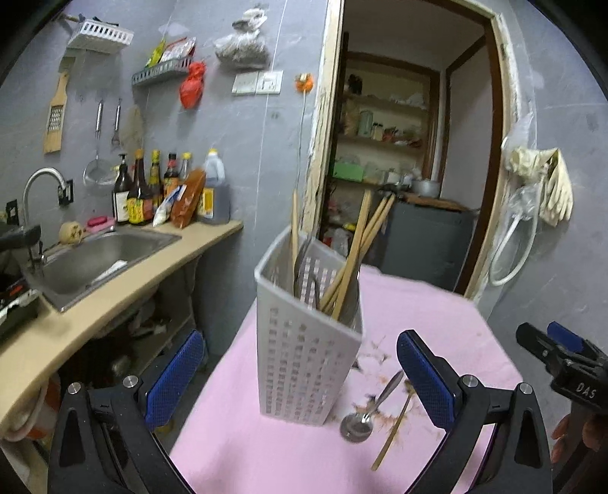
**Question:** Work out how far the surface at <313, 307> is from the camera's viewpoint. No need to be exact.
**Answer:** 25 cm.

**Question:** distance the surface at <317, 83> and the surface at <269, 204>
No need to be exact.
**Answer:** 45 cm.

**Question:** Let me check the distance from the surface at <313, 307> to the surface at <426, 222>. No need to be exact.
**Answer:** 101 cm.

